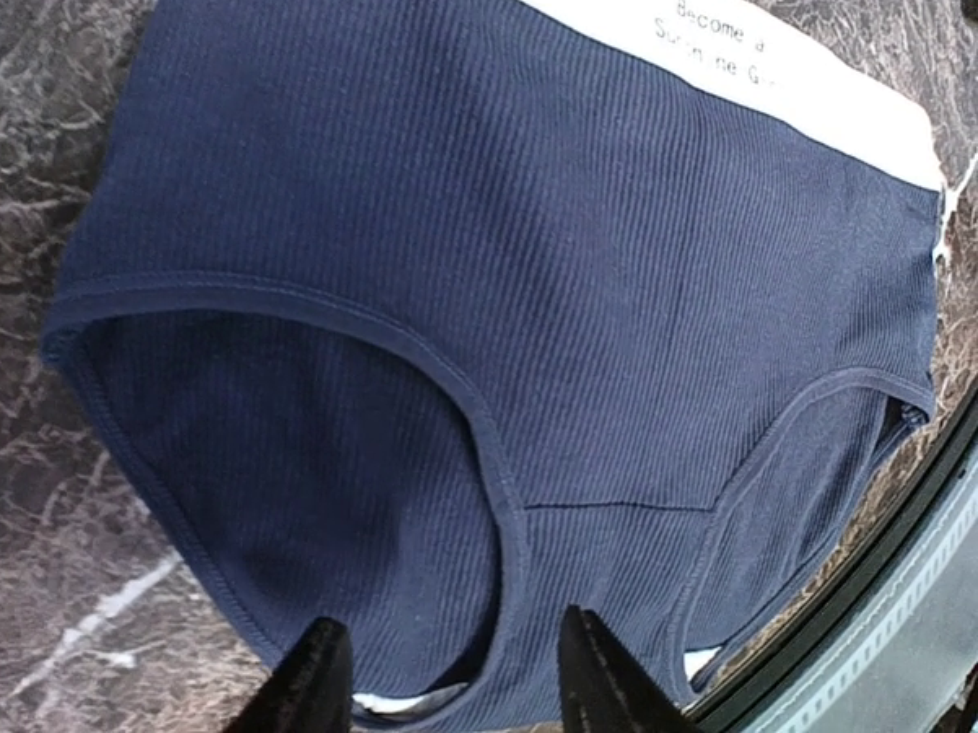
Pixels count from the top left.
The gap between the jaw tips and the navy cloth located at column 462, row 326 is about 3 inches.
